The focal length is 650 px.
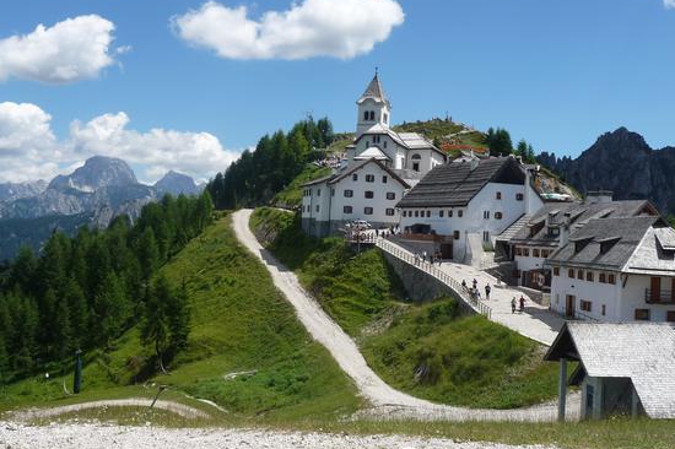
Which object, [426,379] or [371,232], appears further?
[371,232]

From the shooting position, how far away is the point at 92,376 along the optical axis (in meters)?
72.4

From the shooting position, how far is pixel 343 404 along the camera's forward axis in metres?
39.2

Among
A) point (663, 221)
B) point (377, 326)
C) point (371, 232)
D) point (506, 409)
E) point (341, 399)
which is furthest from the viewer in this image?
point (371, 232)

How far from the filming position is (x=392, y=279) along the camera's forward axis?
225 feet

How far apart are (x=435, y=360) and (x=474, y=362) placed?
386 centimetres

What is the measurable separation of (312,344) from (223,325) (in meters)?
16.2

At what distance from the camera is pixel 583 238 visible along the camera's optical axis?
52.4 m

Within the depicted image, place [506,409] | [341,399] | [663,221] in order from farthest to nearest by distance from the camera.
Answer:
[663,221] → [341,399] → [506,409]

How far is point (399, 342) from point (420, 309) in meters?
6.13

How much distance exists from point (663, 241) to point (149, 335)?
50.1 metres

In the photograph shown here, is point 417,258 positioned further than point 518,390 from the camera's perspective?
Yes

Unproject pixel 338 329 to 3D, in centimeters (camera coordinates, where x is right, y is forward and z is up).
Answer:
(3, 6251, -1006)

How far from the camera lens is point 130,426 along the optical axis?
86.8 feet

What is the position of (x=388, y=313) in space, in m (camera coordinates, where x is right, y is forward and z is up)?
(4.81, 62.18, -8.45)

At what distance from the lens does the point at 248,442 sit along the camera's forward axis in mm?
22138

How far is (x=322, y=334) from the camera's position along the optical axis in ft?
198

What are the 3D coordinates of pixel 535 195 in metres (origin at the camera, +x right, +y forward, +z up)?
(23.05, 76.72, 3.38)

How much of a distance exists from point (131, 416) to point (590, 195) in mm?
53748

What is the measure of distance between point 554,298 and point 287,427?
34754 millimetres

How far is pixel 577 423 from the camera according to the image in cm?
2493

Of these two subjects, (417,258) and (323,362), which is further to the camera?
(417,258)

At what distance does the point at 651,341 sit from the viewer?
25917 mm
